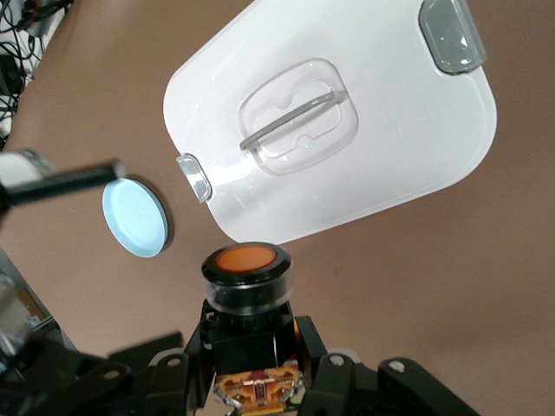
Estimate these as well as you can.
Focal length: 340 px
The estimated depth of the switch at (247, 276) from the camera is 0.119 metres.
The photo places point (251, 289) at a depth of 0.117 metres.
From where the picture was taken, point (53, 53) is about 0.681 metres away.
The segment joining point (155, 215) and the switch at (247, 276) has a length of 0.623 metres.
